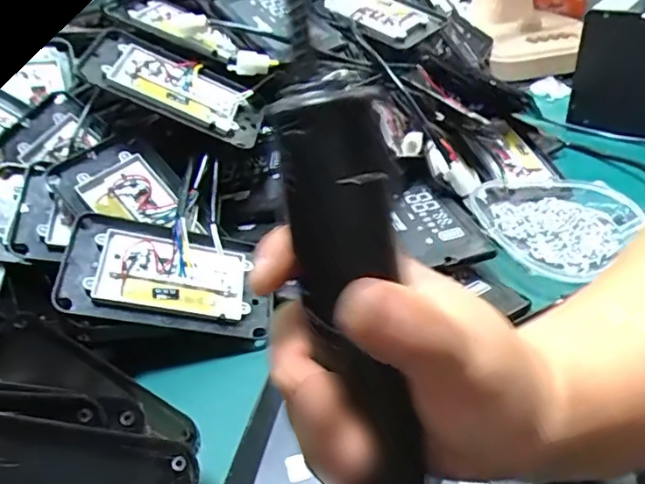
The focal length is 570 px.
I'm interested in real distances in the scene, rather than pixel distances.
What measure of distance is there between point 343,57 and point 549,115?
1.315 ft

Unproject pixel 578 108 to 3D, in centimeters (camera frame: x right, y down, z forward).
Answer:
(31.9, -16.6, 70.4)

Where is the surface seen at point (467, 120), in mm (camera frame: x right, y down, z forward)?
(158, -132, 617)

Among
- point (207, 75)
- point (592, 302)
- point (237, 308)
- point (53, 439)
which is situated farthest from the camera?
point (207, 75)

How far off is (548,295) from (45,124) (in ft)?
1.489

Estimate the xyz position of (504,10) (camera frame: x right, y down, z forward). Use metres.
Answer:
(0.328, -0.416, 1.020)

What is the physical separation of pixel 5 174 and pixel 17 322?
0.564 ft

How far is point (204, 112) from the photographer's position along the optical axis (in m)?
0.508

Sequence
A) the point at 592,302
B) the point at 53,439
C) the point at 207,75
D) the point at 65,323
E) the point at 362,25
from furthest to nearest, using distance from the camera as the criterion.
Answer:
the point at 362,25
the point at 207,75
the point at 65,323
the point at 592,302
the point at 53,439

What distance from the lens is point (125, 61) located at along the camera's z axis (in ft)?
1.669

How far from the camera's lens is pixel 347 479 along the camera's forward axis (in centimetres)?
19.5

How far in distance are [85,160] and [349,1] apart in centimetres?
38.8

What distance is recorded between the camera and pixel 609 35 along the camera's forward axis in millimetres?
654

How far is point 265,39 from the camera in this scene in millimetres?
582

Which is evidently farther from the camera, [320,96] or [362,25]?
[362,25]

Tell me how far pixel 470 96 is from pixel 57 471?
63.5cm

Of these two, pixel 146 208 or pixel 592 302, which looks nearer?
pixel 592 302

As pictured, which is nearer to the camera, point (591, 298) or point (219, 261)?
point (591, 298)

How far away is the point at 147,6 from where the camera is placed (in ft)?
2.088

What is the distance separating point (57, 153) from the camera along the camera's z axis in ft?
1.647

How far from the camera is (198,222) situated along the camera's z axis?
47.8 cm

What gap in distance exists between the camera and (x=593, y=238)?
0.512 meters

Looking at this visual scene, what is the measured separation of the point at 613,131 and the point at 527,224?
0.260m
